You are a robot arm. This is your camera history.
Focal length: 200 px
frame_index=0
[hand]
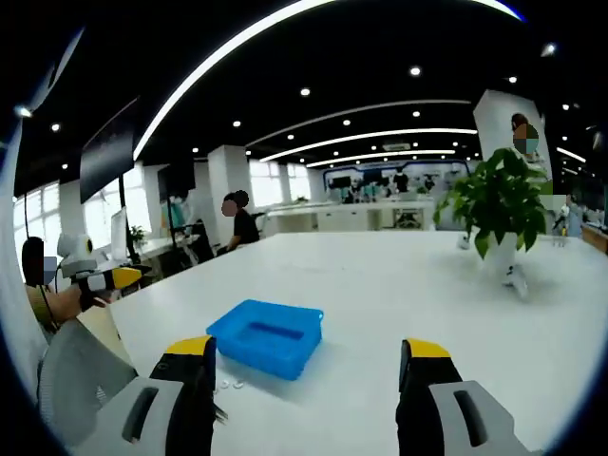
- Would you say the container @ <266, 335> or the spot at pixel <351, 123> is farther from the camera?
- The more distant is the spot at pixel <351, 123>.
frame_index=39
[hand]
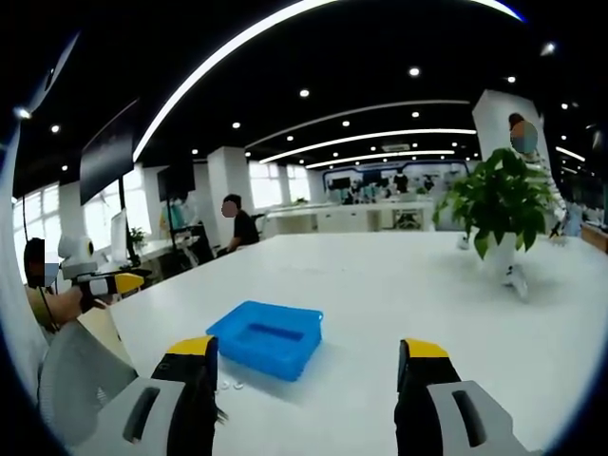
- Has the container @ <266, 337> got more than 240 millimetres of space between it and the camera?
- yes
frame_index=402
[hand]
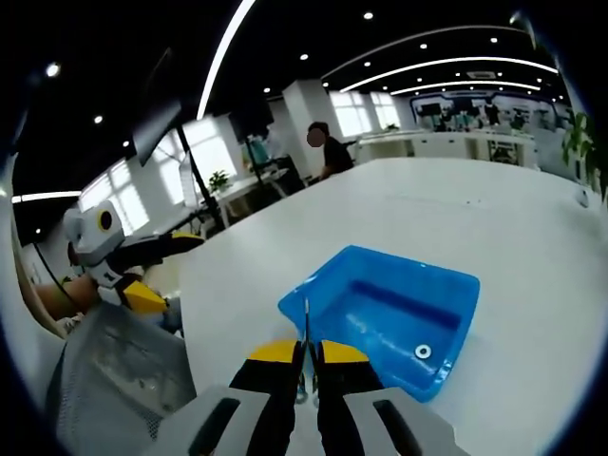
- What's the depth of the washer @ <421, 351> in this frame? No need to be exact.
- I'd estimate 147 millimetres.
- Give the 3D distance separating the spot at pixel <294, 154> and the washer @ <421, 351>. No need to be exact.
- About 4832 millimetres apart.
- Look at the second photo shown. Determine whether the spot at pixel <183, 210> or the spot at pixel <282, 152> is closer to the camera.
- the spot at pixel <183, 210>
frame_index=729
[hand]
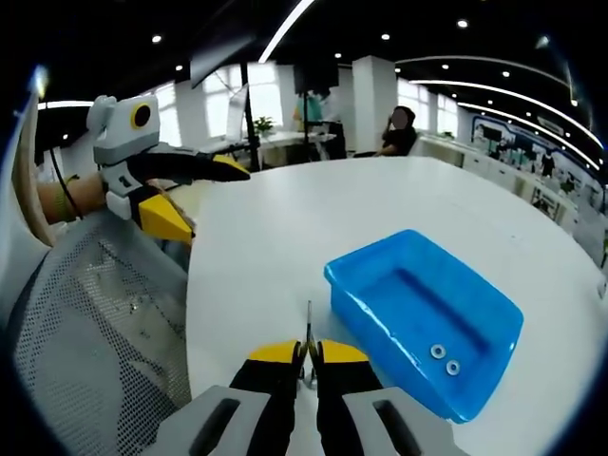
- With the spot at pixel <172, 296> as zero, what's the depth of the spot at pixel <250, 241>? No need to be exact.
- It's 100 millimetres deeper.
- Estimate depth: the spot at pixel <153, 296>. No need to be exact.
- 182 millimetres from the camera.
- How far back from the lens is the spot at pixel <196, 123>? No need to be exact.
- 3027 millimetres.
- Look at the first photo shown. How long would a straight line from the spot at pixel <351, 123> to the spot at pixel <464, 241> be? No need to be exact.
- 4368 millimetres or so.
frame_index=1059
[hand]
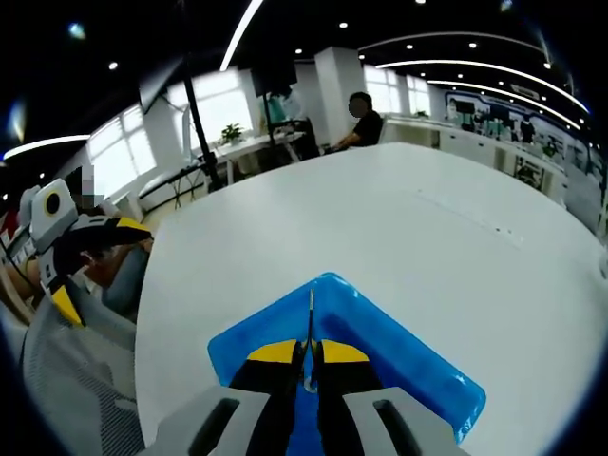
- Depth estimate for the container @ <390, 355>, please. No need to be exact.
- 130 millimetres.
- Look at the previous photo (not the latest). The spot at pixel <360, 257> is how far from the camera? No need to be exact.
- 183 millimetres.
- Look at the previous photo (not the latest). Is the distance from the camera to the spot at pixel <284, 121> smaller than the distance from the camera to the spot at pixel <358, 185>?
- no
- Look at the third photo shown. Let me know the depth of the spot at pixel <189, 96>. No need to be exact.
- I'd estimate 2360 millimetres.
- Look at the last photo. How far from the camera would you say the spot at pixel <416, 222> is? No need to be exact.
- About 304 millimetres.
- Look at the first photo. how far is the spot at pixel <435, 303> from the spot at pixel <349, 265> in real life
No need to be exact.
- My estimate is 336 millimetres.
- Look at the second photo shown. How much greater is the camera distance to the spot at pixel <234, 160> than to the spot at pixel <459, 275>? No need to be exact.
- My estimate is 3534 millimetres.
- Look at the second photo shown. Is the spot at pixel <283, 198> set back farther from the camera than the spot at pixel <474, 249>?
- yes
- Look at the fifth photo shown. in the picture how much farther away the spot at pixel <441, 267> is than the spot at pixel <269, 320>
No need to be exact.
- Just about 66 millimetres.
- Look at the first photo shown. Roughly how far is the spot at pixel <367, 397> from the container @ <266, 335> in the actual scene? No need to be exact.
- Somewhere around 216 millimetres.
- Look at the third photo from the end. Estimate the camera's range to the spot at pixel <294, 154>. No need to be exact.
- 4423 millimetres, roughly.
